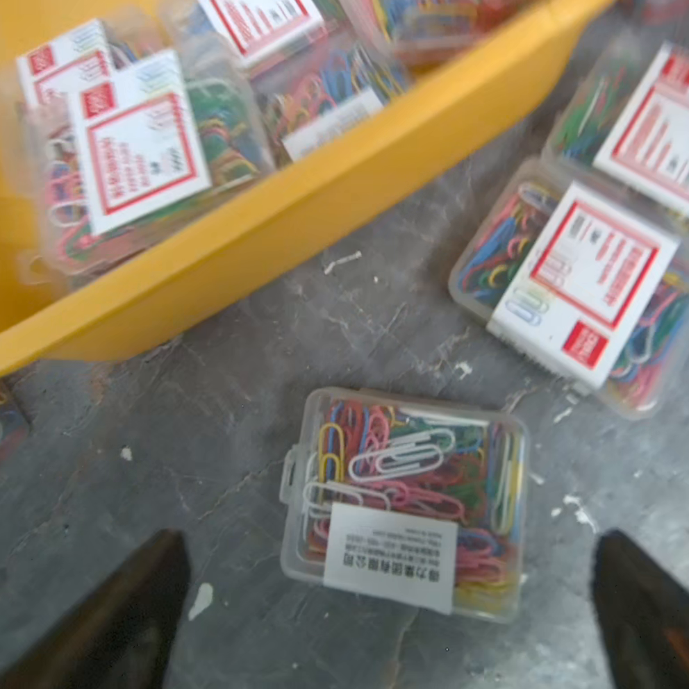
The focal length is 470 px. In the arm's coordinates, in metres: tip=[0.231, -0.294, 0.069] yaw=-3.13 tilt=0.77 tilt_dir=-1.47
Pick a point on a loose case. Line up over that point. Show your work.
Loose case: at (406, 495)
Where the gripper would land: (403, 514)
Offset right in the picture ≈ 0.001 m
Offset up in the picture ≈ 0.004 m
Picture right, in the arm's axes = (cos(yaw), sin(yaw)) = (cos(-3.13), sin(-3.13)) = (-1.000, -0.012)
Picture up, in the arm's axes = (-sin(yaw), cos(yaw)) = (0.012, -1.000)
Move = offset right × picture right + offset up × picture up = 0.001 × (-1.000, -0.012) + 0.004 × (0.012, -1.000) = (-0.001, -0.004) m
Target = tip + move = (0.231, -0.294) + (-0.001, -0.004) = (0.230, -0.298) m
Distance to move = √((-0.001)² + (-0.004)²) = 0.004 m
Already lined up (within 0.02 m)? 0.004 < 0.02, so yes
